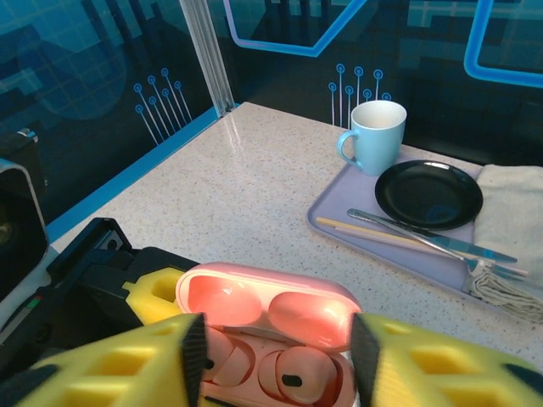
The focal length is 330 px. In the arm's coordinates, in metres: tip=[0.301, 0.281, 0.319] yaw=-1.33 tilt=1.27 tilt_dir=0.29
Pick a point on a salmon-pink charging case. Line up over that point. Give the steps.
Salmon-pink charging case: at (268, 311)
Spot straight below the gripper: (284, 348)
Offset right in the image ≈ -0.004 m
Offset up in the image ≈ 0.008 m
Image right, in the arm's axes = (cos(yaw), sin(yaw)) = (cos(-1.33), sin(-1.33)) = (0.238, -0.971)
Image up, in the arm's axes = (-sin(yaw), cos(yaw)) = (0.971, 0.238)
Move = offset right * image right + offset up * image up = -0.004 * (0.238, -0.971) + 0.008 * (0.971, 0.238) = (0.007, 0.006) m
New position = tip + move = (0.301, 0.281) + (0.007, 0.006) = (0.308, 0.287) m
Distance to move = sqrt(0.007^2 + 0.006^2) = 0.009 m
Lined up before moving (within 0.02 m)? 0.009 < 0.02, so yes
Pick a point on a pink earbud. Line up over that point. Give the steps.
Pink earbud: at (304, 379)
Spot straight below the gripper: (284, 348)
Offset right in the image ≈ 0.005 m
Offset up in the image ≈ -0.009 m
Image right, in the arm's axes = (cos(yaw), sin(yaw)) = (cos(-1.33), sin(-1.33)) = (0.238, -0.971)
Image up, in the arm's axes = (-sin(yaw), cos(yaw)) = (0.971, 0.238)
Move = offset right * image right + offset up * image up = 0.005 * (0.238, -0.971) + (-0.009) * (0.971, 0.238) = (-0.008, -0.007) m
New position = tip + move = (0.301, 0.281) + (-0.008, -0.007) = (0.293, 0.274) m
Distance to move = sqrt((-0.008)^2 + (-0.007)^2) = 0.011 m
Lined up before moving (within 0.02 m)? 0.011 < 0.02, so yes
